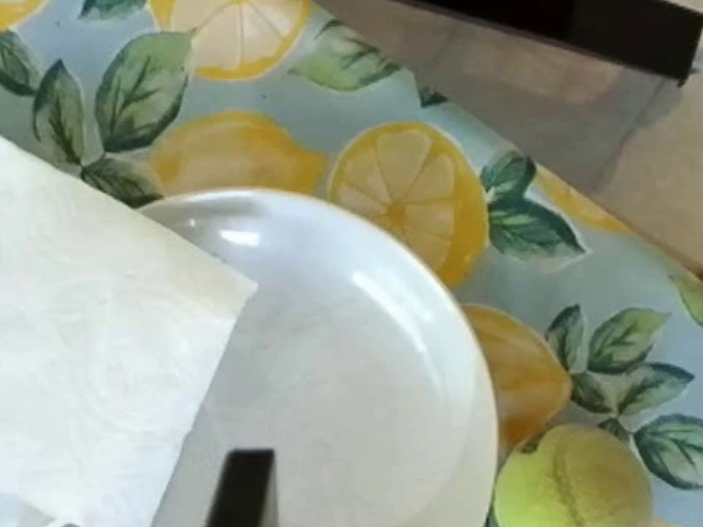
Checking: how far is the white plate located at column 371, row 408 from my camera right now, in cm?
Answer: Roughly 48.5 centimetres
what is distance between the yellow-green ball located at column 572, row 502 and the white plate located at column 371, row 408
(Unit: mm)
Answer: Roughly 103 millimetres
